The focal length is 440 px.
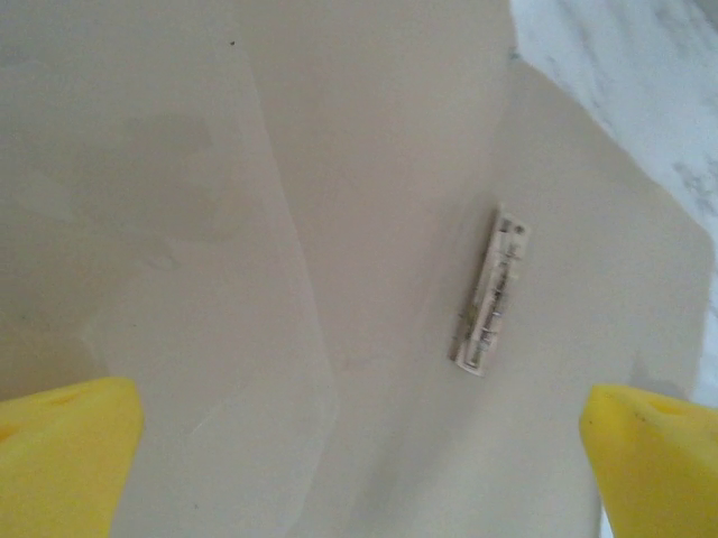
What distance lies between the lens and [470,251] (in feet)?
0.839

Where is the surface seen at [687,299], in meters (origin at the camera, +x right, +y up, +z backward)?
(0.266, -0.026, -0.351)

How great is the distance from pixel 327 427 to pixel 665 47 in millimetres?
416

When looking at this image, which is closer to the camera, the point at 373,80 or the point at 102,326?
the point at 102,326

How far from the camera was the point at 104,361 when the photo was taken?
0.171m

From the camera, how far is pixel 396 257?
0.766 ft

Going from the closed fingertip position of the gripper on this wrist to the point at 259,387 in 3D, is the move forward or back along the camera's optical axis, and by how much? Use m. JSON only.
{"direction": "forward", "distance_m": 0.101}

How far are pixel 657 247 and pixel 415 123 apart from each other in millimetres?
231

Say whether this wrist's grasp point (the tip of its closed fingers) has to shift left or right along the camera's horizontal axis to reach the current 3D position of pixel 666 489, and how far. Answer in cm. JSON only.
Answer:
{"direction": "right", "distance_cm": 4.9}

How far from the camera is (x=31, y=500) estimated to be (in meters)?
0.066

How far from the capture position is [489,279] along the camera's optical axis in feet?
0.851

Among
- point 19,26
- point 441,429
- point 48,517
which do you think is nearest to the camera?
point 48,517

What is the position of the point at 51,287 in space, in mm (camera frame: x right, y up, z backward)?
(-117, -8, -166)

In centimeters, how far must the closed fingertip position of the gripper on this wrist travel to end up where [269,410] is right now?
11.6

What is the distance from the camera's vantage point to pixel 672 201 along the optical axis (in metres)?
0.354

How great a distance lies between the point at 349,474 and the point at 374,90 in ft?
0.651

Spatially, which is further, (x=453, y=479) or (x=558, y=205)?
(x=558, y=205)

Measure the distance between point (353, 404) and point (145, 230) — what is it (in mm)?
124

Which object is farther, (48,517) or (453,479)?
(453,479)

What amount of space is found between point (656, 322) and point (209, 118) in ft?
1.117

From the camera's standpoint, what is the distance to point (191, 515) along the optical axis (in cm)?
18.0

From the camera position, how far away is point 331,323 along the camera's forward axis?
0.214 metres

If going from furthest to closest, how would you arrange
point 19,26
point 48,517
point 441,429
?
1. point 441,429
2. point 19,26
3. point 48,517

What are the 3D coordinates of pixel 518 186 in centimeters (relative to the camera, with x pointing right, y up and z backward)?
(10.2, 5.1, -27.8)

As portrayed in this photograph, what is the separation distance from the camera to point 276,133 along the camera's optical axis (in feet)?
0.691

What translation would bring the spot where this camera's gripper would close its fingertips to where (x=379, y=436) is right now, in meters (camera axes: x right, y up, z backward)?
(0.010, -0.056, -0.125)
